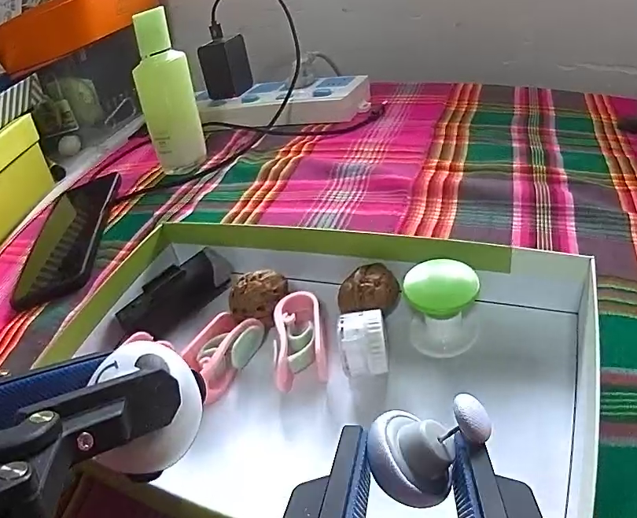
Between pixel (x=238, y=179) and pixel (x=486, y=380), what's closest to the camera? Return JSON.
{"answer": "pixel (x=486, y=380)"}

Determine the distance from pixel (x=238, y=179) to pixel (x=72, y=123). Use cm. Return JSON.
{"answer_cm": 36.7}

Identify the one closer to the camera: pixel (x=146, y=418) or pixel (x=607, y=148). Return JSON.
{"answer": "pixel (x=146, y=418)"}

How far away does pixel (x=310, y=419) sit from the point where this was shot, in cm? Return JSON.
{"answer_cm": 19.5}

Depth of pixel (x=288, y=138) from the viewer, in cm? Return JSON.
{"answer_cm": 44.6}

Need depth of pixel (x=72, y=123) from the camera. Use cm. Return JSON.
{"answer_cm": 59.3}

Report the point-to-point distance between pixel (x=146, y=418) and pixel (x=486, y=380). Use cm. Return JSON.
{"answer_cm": 13.6}

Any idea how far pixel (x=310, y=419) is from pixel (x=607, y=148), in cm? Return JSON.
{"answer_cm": 32.5}

